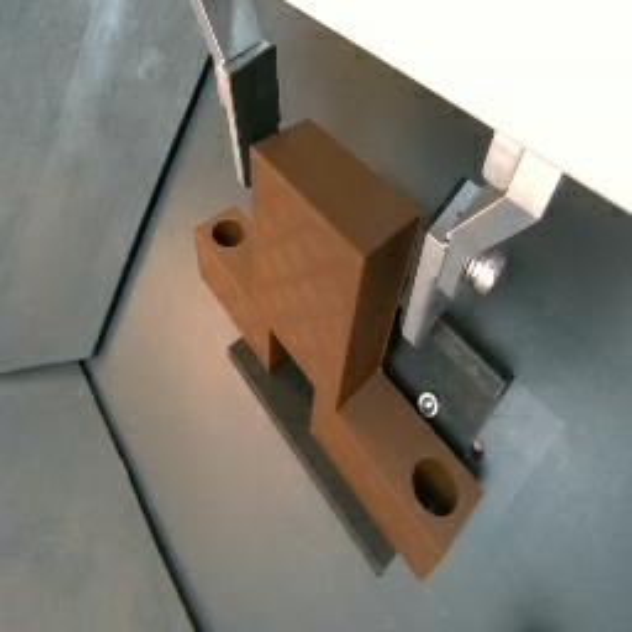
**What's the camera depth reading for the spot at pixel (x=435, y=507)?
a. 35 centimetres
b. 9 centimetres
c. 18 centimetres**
c.

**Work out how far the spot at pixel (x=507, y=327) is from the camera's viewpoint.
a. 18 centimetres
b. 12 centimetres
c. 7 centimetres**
a.

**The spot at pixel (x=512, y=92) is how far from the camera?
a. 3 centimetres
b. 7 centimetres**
b.

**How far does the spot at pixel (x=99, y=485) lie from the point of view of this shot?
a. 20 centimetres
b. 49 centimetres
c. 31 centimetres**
c.

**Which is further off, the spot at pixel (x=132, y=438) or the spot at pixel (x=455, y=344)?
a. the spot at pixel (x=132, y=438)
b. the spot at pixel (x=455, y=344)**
a.

